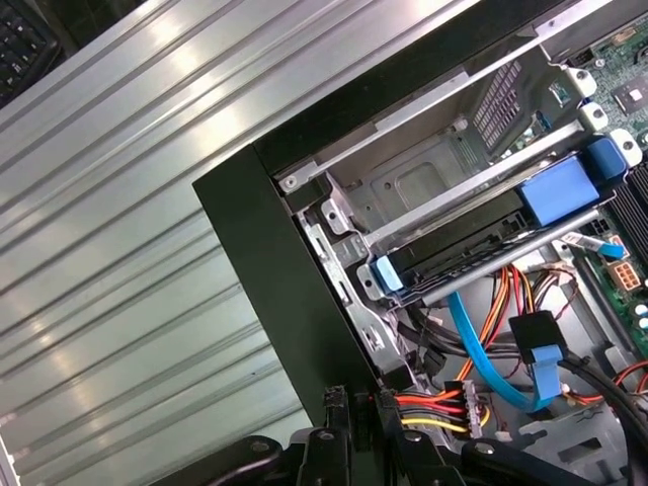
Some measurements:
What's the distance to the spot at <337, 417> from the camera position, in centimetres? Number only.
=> 12.7
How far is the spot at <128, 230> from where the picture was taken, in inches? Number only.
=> 15.4
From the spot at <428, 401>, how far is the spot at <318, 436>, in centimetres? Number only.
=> 7.6
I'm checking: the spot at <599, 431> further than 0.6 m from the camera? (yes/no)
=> no
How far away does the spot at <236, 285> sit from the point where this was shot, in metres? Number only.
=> 0.371
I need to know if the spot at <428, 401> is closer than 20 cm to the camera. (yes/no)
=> yes
